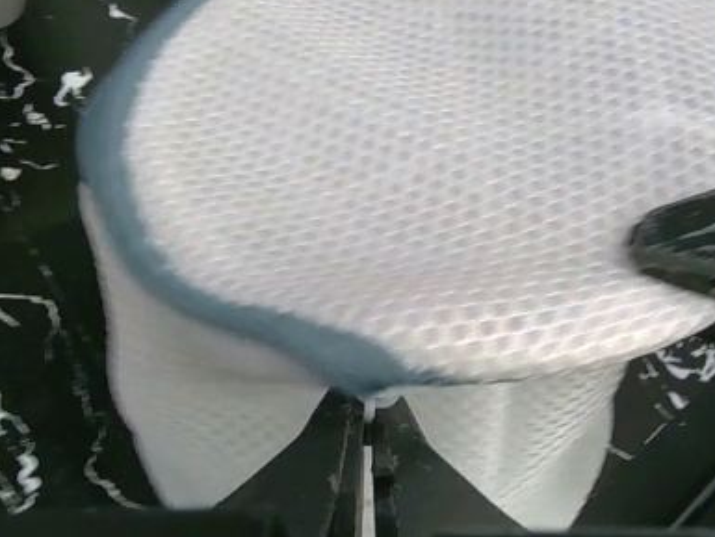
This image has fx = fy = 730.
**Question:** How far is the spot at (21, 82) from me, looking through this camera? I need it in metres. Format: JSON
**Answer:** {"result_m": 0.329}

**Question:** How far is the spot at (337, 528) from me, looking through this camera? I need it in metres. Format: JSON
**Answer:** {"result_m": 0.078}

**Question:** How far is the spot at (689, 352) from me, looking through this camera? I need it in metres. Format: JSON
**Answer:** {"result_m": 0.372}

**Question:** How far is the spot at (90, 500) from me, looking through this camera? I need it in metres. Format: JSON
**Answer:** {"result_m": 0.261}

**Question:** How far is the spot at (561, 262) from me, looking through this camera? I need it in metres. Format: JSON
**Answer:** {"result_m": 0.135}

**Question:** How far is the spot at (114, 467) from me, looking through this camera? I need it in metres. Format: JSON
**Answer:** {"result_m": 0.269}

